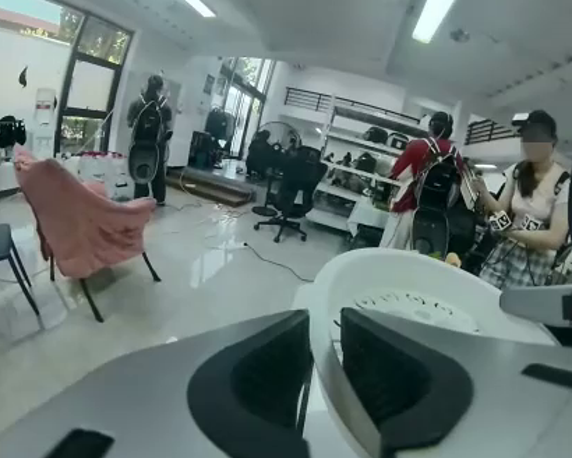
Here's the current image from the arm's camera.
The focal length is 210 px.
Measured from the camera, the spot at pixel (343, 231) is 3.20 metres away.
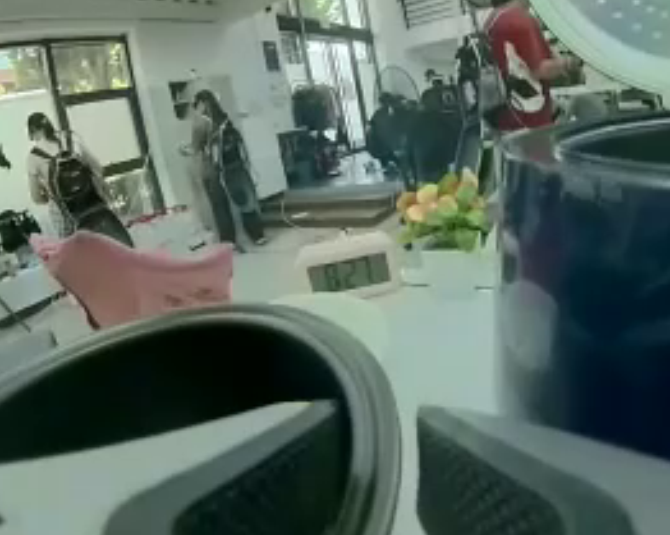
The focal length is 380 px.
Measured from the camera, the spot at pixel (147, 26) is 3.69 metres away.
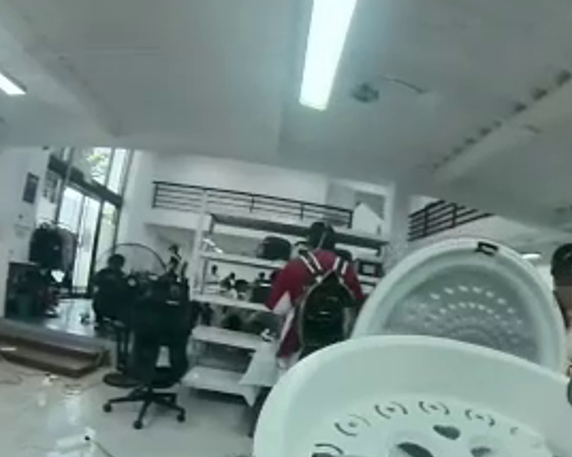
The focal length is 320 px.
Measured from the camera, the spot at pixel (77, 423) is 1.79 metres away.
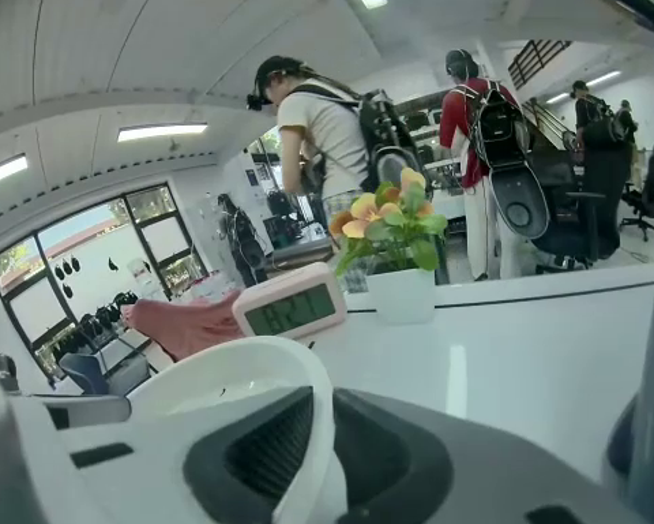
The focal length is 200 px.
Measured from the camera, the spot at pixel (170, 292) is 3.27 metres away.
